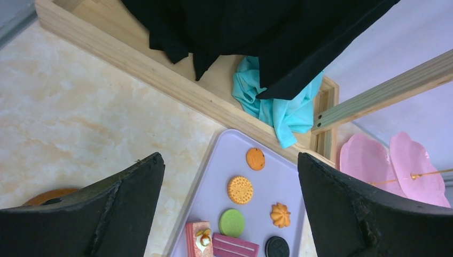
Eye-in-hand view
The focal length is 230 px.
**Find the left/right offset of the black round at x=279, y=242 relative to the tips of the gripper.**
8.4 centimetres right to line up with the black round at x=279, y=242.

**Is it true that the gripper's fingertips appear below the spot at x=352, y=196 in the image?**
No.

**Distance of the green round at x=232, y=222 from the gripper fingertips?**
The fingertips are 26.3 centimetres from the green round at x=232, y=222.

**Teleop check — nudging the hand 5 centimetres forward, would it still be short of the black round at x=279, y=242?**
no

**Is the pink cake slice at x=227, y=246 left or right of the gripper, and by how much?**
About 0.4 centimetres left, I think.

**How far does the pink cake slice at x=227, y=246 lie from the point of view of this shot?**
It's 33.8 centimetres away.

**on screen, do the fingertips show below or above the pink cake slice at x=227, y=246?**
In the photo, the fingertips are above the pink cake slice at x=227, y=246.

